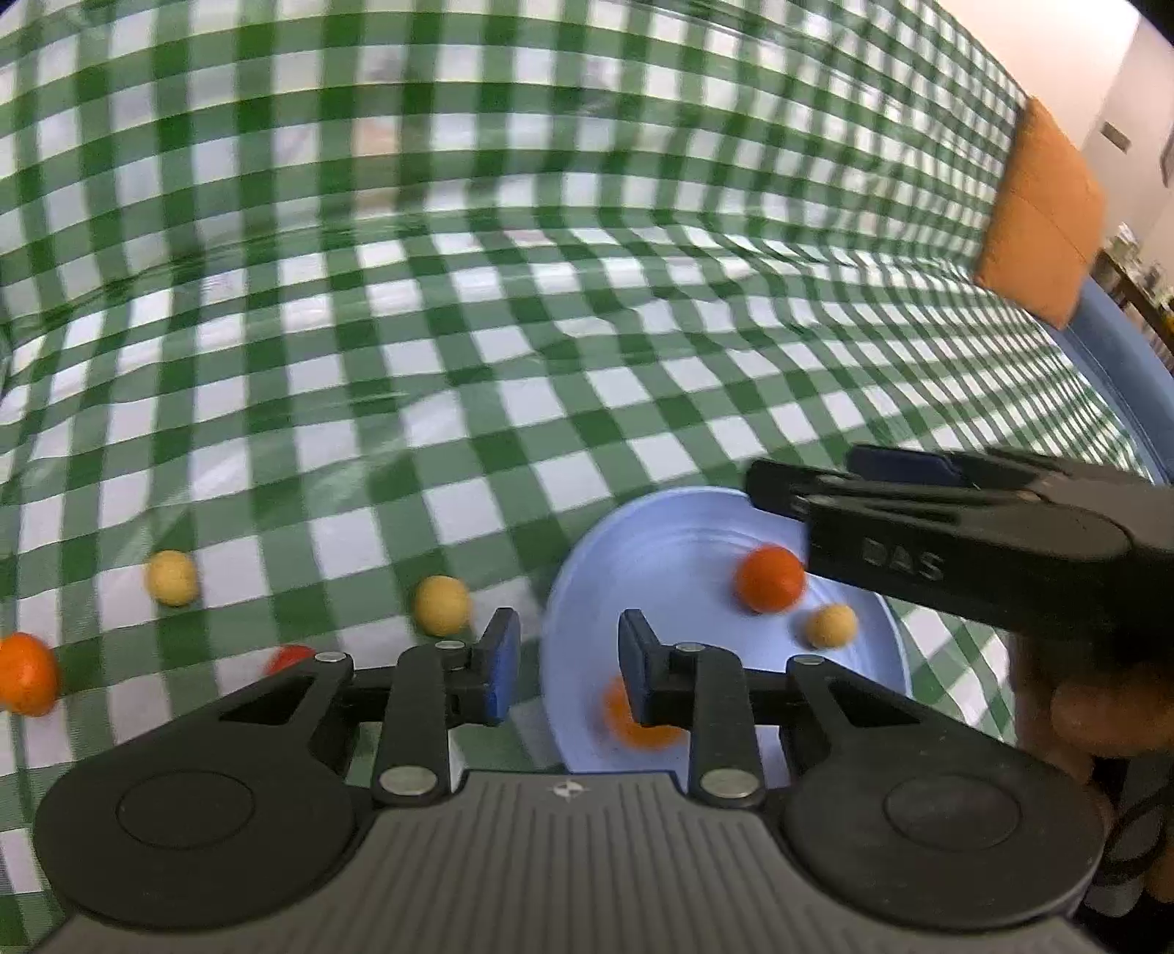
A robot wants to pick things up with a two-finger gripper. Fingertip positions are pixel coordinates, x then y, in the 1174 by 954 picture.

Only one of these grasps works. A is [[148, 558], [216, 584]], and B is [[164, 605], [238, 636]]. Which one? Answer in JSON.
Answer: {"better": "A", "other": "finger_hits_object"}

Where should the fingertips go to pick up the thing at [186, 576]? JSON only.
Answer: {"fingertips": [[144, 618], [208, 548]]}

